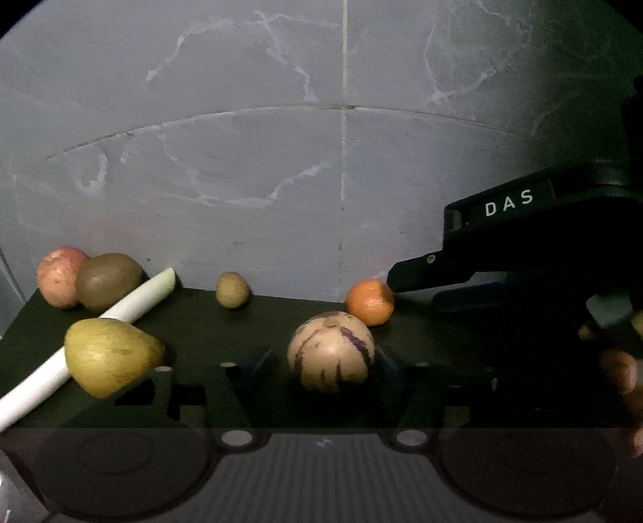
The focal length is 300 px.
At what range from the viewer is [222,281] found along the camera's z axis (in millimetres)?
214

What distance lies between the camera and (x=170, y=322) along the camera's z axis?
0.21 meters

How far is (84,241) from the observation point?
0.23 metres

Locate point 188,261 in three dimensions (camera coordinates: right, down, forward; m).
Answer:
(-0.112, -0.014, 0.227)

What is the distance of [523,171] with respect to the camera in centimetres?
14.5

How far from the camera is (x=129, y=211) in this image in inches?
7.82

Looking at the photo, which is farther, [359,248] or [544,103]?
[359,248]

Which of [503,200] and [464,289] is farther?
[464,289]

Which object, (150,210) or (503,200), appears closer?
(503,200)

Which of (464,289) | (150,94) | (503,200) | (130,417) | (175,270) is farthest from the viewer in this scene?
(175,270)

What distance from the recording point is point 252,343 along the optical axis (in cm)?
20.2

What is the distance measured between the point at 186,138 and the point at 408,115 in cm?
13.3

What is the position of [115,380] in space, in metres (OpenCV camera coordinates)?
(-0.123, 0.060, 0.136)

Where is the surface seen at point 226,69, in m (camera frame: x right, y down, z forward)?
(-0.054, -0.115, 0.128)

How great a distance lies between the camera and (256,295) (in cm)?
24.0

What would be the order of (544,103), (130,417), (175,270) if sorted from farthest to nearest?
(175,270) → (544,103) → (130,417)

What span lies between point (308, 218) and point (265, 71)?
96 mm

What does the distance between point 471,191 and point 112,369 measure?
240mm

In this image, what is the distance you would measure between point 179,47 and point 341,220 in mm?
152

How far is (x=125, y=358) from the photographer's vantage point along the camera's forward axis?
142 mm

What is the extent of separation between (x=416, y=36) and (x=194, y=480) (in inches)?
7.29

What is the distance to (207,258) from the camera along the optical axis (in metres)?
0.22

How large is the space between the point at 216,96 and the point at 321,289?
0.16 m
